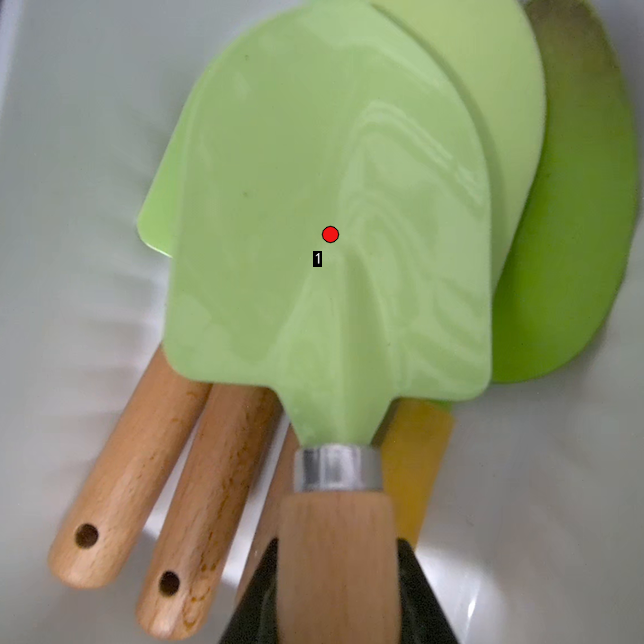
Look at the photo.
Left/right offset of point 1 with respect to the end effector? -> Something like 0.5 cm to the left.
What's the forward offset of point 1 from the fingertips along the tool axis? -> 2.3 cm ahead.
